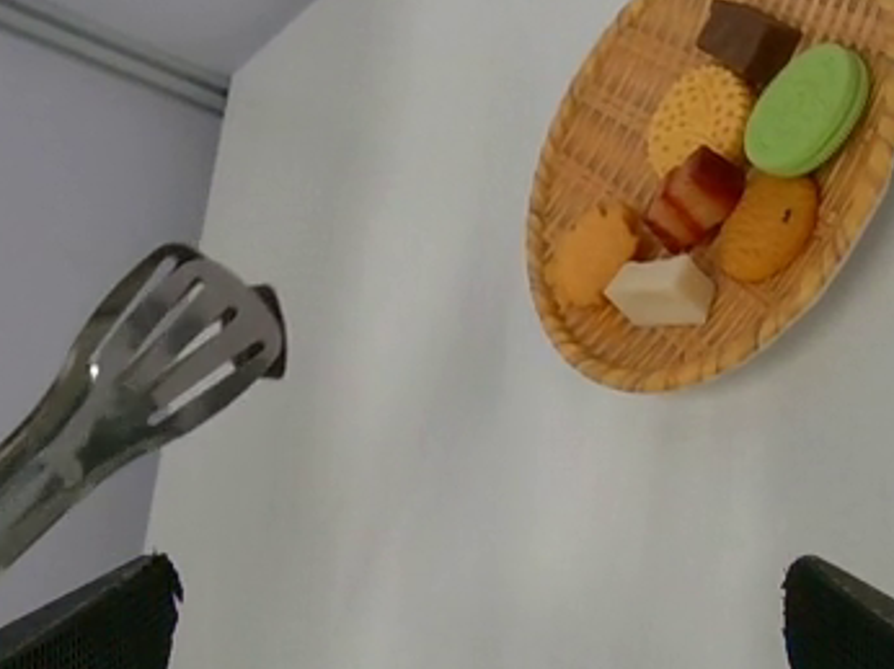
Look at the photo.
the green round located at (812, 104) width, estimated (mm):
43
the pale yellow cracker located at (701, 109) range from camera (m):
0.370
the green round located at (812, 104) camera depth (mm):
322
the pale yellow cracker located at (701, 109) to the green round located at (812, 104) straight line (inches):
2.2
